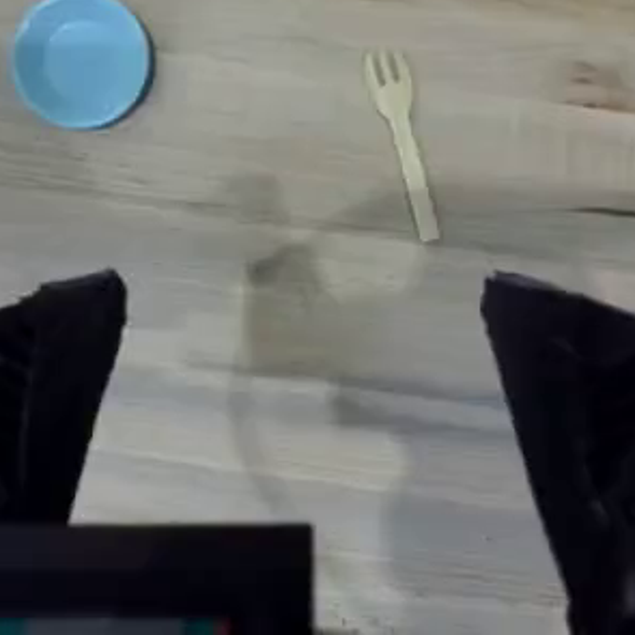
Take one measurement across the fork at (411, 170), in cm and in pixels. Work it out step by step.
True size ≈ 11.6 cm
Edges: (381, 50), (429, 243)
Apparent size = sqrt((429 - 381)^2 + (243 - 50)^2) = 199 px
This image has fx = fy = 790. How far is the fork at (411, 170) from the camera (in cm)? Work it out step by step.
Depth = focal length * true size / apparent size = 790 * 11.6 / 199 = 46.1 cm
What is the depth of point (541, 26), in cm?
46.2
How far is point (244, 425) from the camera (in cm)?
46.3
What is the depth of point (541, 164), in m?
0.462
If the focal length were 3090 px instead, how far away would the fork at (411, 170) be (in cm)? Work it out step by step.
Depth = focal length * true size / apparent size = 3090 * 11.6 / 199 = 180.1 cm
